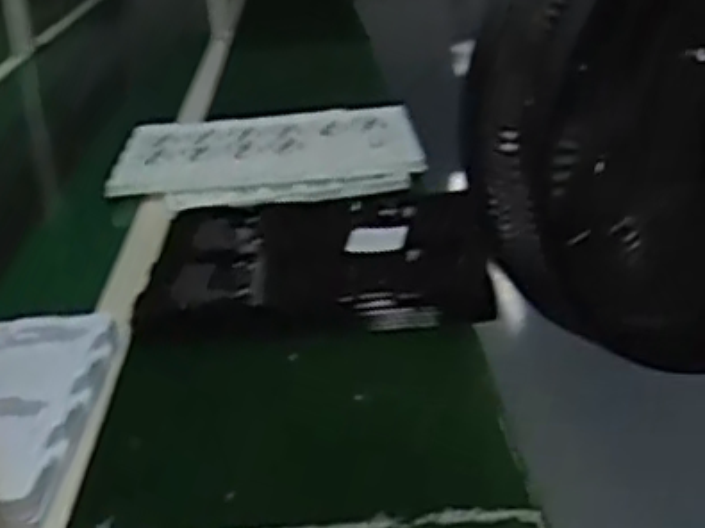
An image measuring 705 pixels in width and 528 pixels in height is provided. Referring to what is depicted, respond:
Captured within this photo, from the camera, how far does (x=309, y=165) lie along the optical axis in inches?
51.94

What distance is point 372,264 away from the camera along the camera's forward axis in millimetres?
1023

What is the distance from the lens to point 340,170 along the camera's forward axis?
1.319 metres

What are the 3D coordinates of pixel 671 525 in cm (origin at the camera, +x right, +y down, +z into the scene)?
(34.2, 28.0, 114.6)

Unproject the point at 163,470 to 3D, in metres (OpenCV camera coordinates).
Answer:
(-0.143, 0.156, 0.797)

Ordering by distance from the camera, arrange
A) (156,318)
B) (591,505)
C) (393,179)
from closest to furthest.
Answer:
(156,318), (591,505), (393,179)

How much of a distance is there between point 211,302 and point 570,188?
0.391 meters

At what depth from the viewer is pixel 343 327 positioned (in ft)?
3.051

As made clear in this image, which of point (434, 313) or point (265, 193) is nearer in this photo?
point (434, 313)

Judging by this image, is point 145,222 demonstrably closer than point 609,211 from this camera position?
No

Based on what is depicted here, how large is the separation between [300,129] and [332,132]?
0.044 metres

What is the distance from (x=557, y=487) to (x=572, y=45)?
0.559 meters

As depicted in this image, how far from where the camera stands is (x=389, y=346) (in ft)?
3.022

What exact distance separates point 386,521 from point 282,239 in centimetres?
49.2

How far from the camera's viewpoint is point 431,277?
1019 millimetres

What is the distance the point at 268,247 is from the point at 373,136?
41.4 cm

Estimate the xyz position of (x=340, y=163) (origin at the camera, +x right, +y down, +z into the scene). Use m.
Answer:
(-0.016, -0.127, 1.334)

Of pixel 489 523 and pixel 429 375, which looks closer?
pixel 489 523

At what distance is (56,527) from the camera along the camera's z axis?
0.640 metres

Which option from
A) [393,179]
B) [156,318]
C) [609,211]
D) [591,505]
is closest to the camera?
[609,211]

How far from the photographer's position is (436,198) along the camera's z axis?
1.165 m

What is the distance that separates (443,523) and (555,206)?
0.205 meters

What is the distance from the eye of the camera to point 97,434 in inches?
29.78
